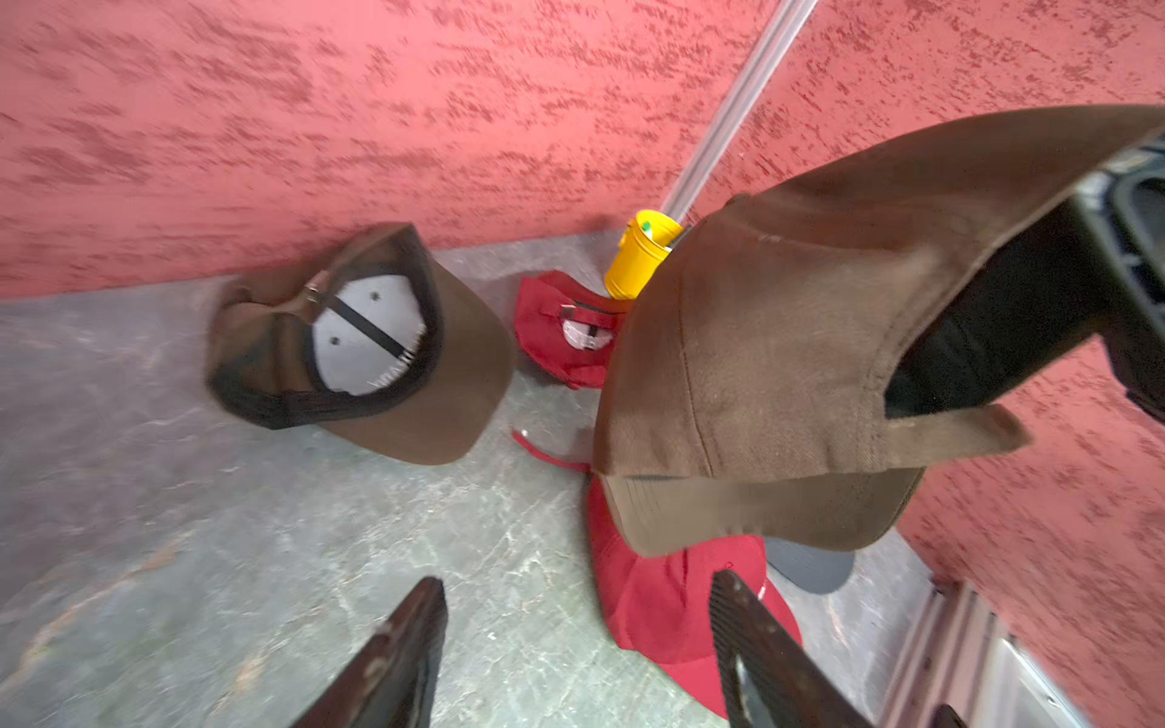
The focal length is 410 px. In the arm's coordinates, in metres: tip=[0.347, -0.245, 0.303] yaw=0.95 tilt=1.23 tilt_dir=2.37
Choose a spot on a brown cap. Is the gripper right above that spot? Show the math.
Brown cap: at (354, 342)
Going straight down, the gripper lands at: (426, 701)
Error right in the image ≈ -0.141 m
Error up in the image ≈ 0.278 m
Image right, in the arm's axes = (cos(yaw), sin(yaw)) = (cos(0.95), sin(0.95)) = (0.582, 0.813)
Image up, in the arm's axes = (-sin(yaw), cos(yaw)) = (-0.813, 0.582)
Move = error right · image right + error up · image up = -0.141 · (0.582, 0.813) + 0.278 · (-0.813, 0.582) = (-0.308, 0.047) m
Target = tip + move = (0.347, -0.245) + (-0.308, 0.047) = (0.039, -0.198) m
Distance to move = √((-0.308)² + 0.047²) = 0.312 m
Lined up (within 0.02 m)? 0.312 ≥ 0.02, so no
